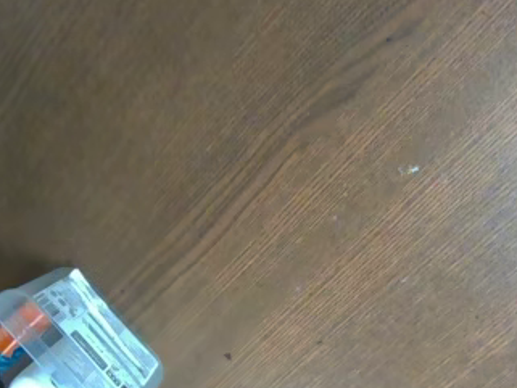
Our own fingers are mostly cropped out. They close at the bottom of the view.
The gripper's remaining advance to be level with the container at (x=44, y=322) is 18.6 centimetres.
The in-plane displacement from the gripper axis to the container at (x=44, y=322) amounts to 13.0 centimetres to the left and 13.6 centimetres down.
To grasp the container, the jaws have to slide left.
